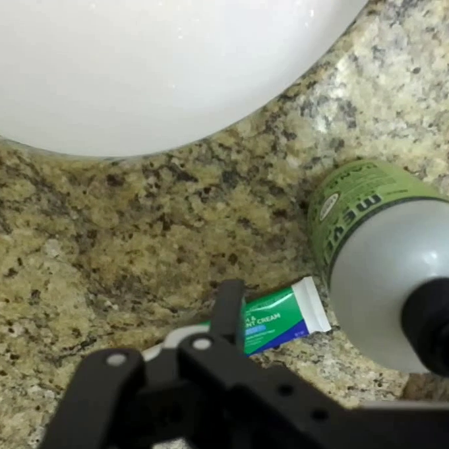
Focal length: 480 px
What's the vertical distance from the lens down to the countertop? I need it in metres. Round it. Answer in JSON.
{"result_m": 0.27}
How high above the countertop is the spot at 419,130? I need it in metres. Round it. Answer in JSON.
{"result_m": 0.00}
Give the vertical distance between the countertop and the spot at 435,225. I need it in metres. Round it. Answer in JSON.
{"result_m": 0.11}
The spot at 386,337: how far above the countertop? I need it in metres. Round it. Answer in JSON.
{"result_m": 0.12}
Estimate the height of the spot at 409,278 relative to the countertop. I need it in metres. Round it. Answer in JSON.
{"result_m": 0.13}
